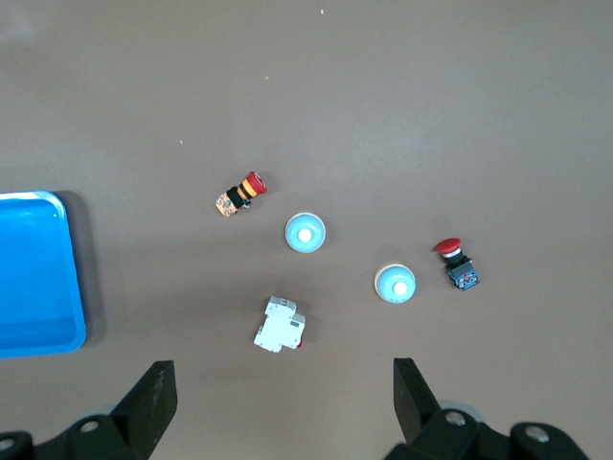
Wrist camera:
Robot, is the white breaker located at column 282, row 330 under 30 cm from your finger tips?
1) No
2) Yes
1
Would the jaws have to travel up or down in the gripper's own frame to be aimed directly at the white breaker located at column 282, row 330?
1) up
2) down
2
